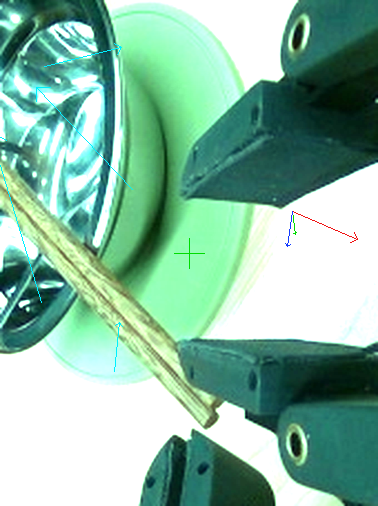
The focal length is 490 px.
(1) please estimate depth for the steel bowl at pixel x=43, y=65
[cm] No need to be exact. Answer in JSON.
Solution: {"answer_cm": 21}
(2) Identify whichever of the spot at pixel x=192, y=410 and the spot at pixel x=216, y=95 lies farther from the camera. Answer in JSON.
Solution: {"answer": "spot at pixel x=216, y=95"}
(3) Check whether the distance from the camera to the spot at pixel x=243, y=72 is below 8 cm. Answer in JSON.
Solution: {"answer": false}
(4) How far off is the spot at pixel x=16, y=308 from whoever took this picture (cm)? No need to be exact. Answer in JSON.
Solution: {"answer_cm": 18}
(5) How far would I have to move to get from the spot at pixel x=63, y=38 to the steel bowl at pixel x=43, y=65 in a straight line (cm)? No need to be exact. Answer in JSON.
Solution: {"answer_cm": 2}
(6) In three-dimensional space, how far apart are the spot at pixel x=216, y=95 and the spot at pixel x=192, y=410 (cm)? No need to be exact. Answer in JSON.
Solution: {"answer_cm": 12}
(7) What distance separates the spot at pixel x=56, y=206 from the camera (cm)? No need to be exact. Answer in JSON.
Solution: {"answer_cm": 22}
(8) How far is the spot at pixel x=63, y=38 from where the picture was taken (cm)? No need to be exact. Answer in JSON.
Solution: {"answer_cm": 19}
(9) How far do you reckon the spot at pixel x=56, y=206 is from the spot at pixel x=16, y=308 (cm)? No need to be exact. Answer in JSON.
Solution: {"answer_cm": 6}
